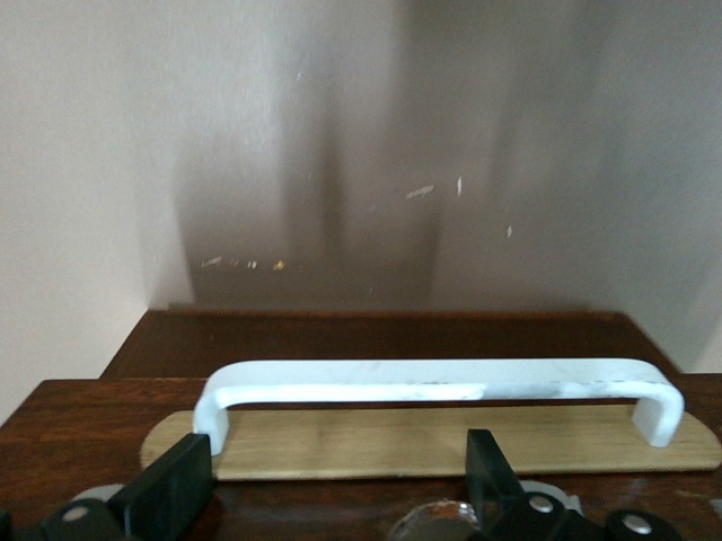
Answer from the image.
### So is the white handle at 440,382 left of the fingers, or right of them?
right

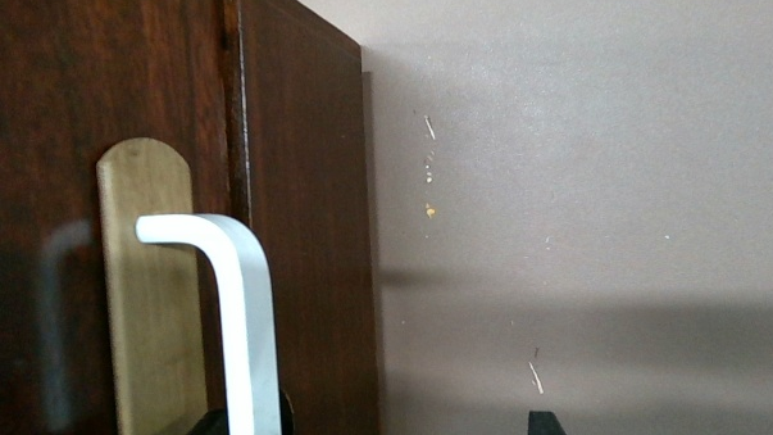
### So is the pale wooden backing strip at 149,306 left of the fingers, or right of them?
left

